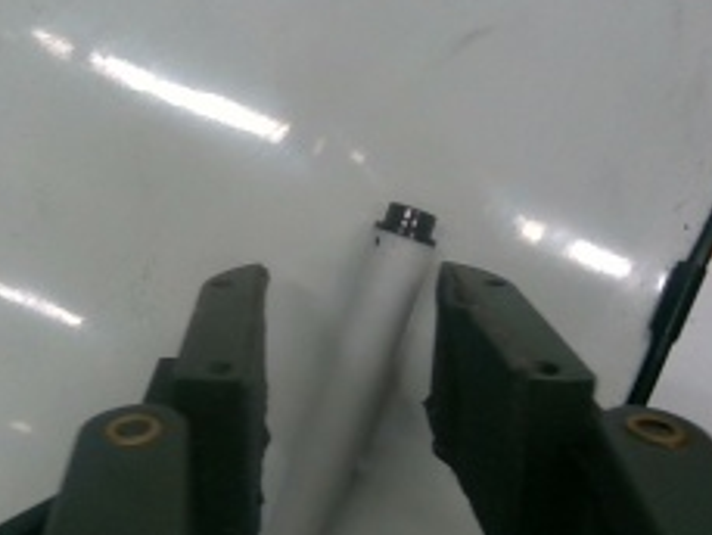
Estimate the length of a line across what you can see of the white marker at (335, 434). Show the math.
Actual size: about 1.0 cm
Edge pixels: (305, 423), (363, 446)
Apparent size = sqrt((363 - 305)^2 + (446 - 423)^2) = 62 px
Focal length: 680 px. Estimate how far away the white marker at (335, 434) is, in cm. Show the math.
Depth = focal length * actual size / apparent size = 680 * 1.0 / 62 = 11.0 cm
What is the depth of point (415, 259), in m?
0.11
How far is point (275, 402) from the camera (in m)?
0.12
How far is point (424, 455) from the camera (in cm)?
11.5
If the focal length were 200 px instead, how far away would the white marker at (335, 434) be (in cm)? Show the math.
Depth = focal length * actual size / apparent size = 200 * 1.0 / 62 = 3.2 cm
